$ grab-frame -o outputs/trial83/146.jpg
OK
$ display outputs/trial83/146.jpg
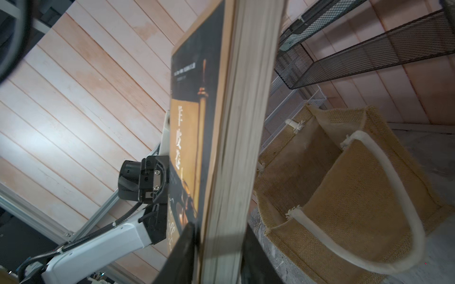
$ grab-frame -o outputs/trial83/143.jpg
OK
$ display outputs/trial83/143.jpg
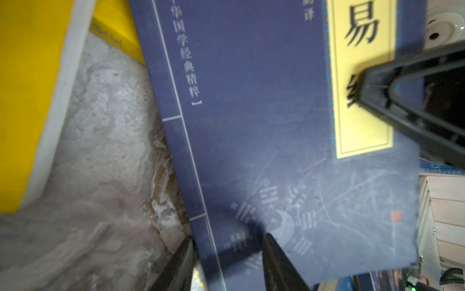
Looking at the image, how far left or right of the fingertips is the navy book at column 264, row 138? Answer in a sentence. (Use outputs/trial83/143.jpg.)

Seen from the wrist camera, the navy book at column 264, row 138 is offset from the fingertips by 0.019 m right.

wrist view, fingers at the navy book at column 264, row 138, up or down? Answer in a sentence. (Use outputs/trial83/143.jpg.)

To line up on the navy book at column 264, row 138, the camera view shows the gripper should go up.

